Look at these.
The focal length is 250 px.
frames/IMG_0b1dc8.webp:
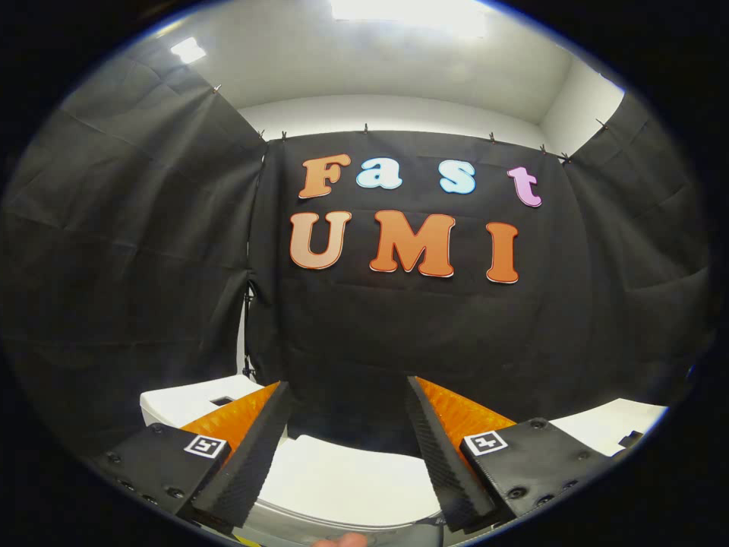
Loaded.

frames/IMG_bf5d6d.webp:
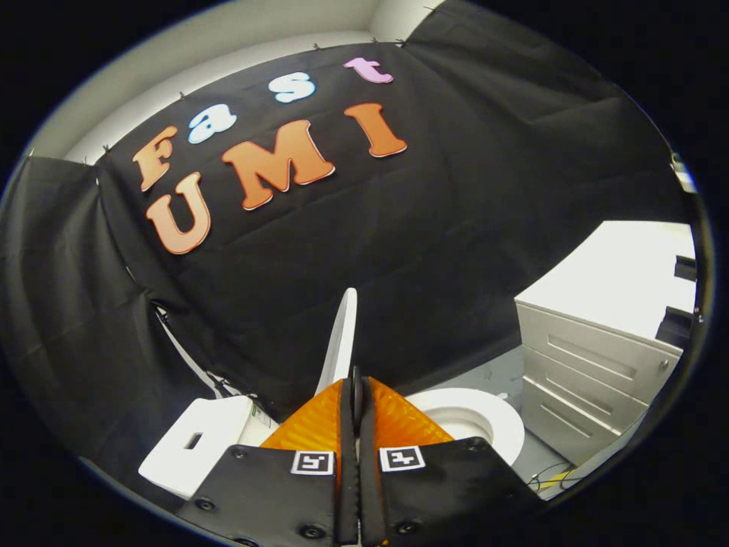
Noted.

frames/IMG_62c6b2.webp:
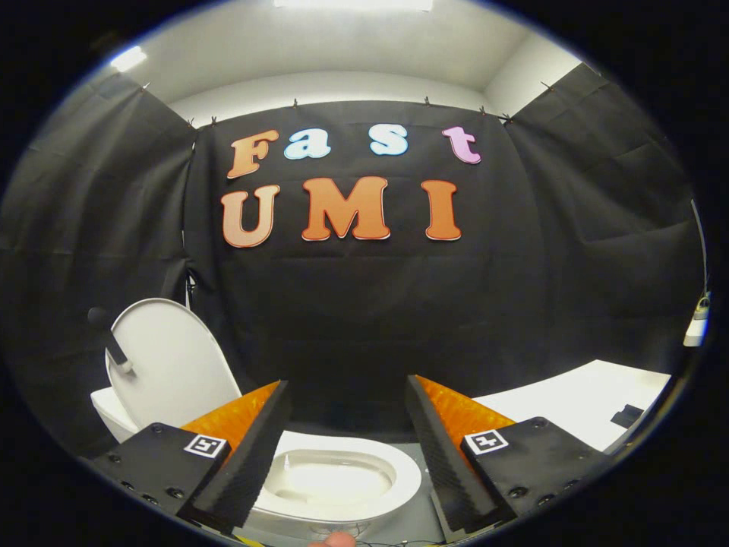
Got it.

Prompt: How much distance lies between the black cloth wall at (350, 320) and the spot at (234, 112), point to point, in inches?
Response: 73.5in

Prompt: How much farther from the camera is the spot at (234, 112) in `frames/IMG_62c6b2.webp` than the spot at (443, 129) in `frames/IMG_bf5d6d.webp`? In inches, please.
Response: 11.5in

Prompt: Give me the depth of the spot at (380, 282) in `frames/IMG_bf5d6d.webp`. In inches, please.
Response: 41.0in

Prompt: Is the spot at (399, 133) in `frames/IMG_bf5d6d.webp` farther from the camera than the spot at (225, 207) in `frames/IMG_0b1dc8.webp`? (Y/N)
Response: N

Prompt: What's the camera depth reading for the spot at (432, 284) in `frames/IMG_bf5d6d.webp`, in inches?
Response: 42.2in

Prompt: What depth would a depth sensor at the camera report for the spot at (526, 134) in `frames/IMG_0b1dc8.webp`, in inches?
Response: 48.9in

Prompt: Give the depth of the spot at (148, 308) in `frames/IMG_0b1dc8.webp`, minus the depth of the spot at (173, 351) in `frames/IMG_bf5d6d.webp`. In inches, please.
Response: -9.9in

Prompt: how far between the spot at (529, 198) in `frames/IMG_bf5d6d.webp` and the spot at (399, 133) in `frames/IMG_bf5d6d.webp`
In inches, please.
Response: 31.0in

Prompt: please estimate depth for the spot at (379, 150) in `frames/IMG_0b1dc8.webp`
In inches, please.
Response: 51.3in

